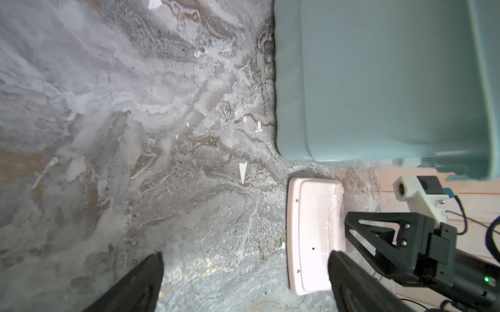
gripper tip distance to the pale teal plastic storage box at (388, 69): 13.6 cm
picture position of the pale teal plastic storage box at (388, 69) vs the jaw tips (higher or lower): higher
